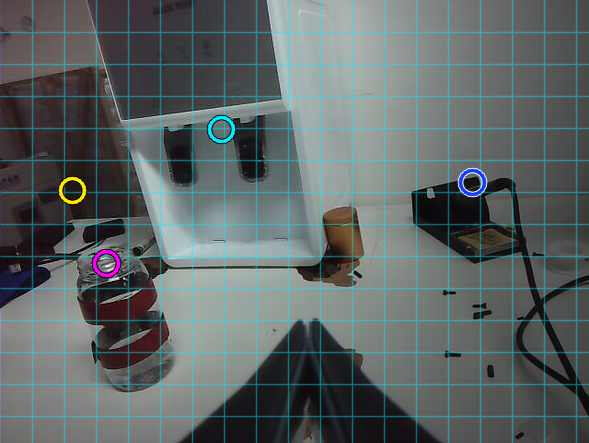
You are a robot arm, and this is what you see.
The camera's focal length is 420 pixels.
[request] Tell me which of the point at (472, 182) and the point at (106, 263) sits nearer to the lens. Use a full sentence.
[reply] Between the point at (106, 263) and the point at (472, 182), the nearer to the camera turns out to be the point at (106, 263).
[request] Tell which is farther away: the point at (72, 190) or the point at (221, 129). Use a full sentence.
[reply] Of the pair the point at (72, 190) and the point at (221, 129), the one farther out is the point at (72, 190).
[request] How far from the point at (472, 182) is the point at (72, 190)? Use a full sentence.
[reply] The actual distance between the point at (72, 190) and the point at (472, 182) is close to 239.7 centimeters.
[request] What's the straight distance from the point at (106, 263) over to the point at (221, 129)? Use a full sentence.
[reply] Measured in 3D, the distance from the point at (106, 263) to the point at (221, 129) is 24.4 centimeters.
